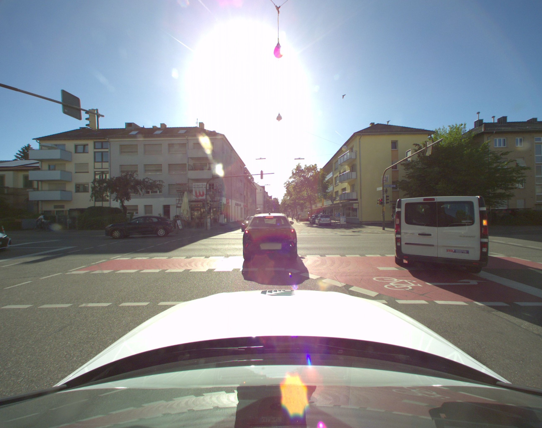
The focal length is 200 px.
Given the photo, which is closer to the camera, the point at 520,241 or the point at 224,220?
the point at 520,241

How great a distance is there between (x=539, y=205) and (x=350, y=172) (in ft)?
81.5

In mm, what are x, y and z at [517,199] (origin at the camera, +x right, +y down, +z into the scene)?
(32354, -1721, 26990)

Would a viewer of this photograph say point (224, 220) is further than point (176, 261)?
Yes

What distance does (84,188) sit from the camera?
28.7m

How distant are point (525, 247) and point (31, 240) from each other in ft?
89.1

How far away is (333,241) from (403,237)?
543 cm

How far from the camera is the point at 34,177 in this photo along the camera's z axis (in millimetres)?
27179

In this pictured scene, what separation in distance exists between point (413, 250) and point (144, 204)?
31.6m

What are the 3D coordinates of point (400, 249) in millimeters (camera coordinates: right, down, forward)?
(3322, 971, 5378)

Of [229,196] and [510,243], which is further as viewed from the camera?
[229,196]

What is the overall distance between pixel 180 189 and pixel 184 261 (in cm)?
2444

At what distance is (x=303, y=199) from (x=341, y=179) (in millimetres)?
8654

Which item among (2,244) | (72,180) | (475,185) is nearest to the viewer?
(2,244)

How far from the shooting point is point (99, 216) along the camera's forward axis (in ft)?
72.3

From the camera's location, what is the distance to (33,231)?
20.9m

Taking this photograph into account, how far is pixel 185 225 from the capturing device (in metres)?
23.3

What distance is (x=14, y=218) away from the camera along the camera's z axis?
24.9m

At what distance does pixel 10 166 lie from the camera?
30184mm

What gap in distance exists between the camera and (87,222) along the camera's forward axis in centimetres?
2105

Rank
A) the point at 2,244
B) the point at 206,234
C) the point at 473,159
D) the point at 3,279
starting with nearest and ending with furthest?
the point at 3,279
the point at 2,244
the point at 206,234
the point at 473,159

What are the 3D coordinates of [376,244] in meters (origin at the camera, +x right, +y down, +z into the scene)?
(4.67, 1.45, 9.28)

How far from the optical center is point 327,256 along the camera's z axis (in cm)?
702
